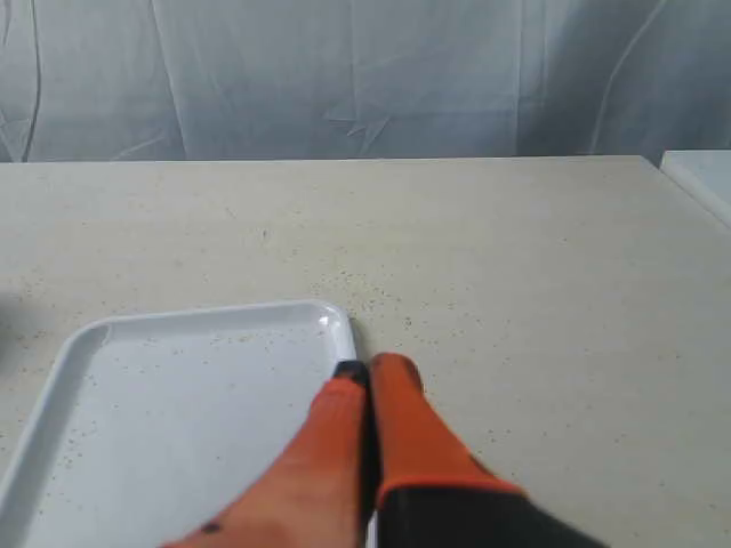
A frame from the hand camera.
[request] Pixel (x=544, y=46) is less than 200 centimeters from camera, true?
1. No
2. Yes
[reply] 2.
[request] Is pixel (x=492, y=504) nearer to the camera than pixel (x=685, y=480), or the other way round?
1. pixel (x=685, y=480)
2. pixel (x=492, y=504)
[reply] 2.
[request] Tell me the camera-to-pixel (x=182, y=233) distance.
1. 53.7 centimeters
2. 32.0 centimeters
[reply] 1.
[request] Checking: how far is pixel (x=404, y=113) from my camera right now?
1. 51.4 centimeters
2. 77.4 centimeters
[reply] 2.
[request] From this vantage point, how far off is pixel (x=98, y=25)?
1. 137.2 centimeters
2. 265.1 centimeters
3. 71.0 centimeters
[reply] 3.
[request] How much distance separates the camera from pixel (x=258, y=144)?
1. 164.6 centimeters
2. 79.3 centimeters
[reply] 2.
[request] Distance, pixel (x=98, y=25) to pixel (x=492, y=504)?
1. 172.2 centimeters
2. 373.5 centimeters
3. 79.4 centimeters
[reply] 3.
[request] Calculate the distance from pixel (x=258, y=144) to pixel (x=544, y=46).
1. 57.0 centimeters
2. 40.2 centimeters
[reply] 2.
